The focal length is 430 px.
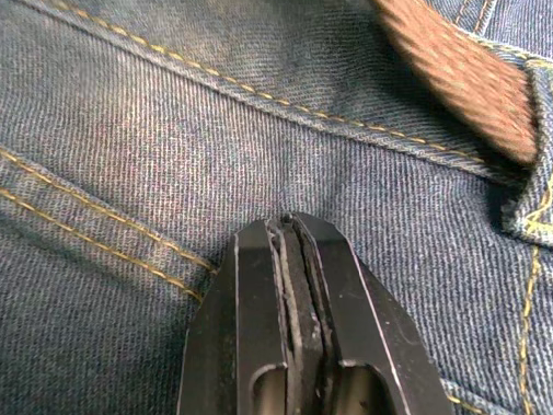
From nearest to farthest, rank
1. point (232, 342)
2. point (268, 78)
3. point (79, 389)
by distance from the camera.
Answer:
1. point (232, 342)
2. point (79, 389)
3. point (268, 78)

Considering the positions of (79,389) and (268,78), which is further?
(268,78)

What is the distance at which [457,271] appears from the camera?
3.59 inches

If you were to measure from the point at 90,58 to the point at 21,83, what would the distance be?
16 millimetres

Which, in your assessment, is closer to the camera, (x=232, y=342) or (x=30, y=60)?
(x=232, y=342)

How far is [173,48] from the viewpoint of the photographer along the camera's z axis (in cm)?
10.2

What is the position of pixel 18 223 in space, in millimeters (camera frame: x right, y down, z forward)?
(-51, 3, 83)

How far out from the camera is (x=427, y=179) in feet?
0.315

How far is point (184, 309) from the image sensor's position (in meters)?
0.087

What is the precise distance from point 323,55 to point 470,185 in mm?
45

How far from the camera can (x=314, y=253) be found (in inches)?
2.93

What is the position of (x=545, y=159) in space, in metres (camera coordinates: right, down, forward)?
(0.054, -0.010, 0.088)

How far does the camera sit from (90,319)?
0.273 ft

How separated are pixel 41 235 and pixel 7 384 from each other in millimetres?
28

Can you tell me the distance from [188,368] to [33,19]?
87 mm

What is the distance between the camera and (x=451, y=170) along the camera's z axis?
0.316 feet

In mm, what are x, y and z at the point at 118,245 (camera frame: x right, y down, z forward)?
(-32, 8, 86)

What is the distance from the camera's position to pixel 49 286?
0.272ft

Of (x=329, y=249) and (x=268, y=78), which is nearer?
(x=329, y=249)

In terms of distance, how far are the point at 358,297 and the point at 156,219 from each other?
0.150ft

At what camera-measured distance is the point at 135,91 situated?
96mm

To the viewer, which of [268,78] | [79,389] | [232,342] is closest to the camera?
[232,342]

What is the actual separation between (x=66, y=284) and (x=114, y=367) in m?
0.019
